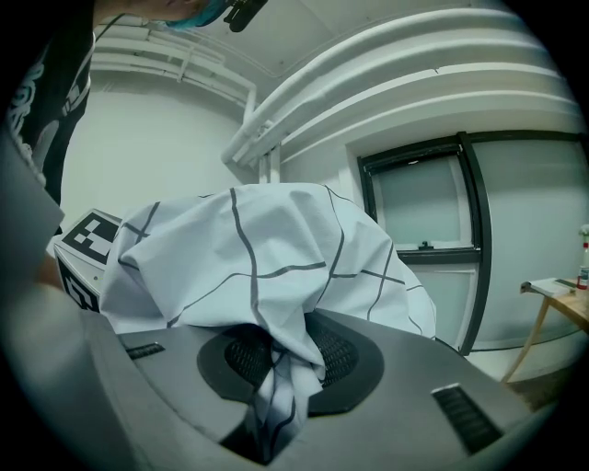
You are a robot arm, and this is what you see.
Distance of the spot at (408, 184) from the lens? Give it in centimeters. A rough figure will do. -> 88
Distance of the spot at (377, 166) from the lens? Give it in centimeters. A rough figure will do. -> 97
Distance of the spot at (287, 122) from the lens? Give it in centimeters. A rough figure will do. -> 87
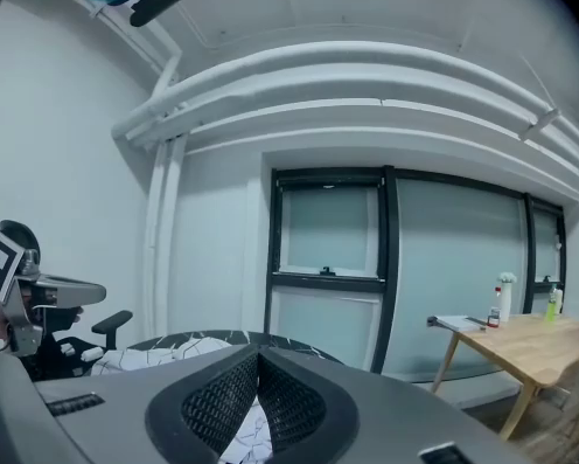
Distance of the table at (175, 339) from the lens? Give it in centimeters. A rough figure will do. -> 50
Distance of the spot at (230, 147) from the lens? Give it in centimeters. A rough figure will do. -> 124
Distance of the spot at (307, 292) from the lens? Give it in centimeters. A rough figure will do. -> 131
